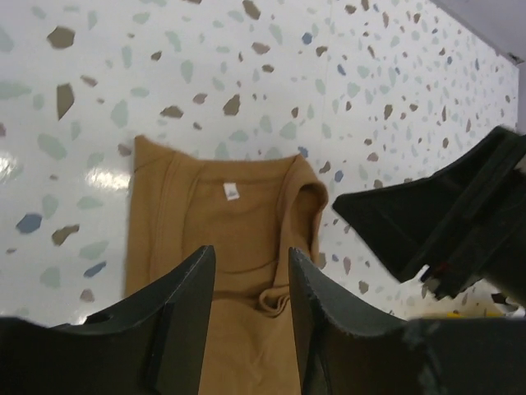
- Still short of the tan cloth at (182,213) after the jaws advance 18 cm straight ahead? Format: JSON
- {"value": false}
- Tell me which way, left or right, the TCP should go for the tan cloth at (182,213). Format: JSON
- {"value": "left"}
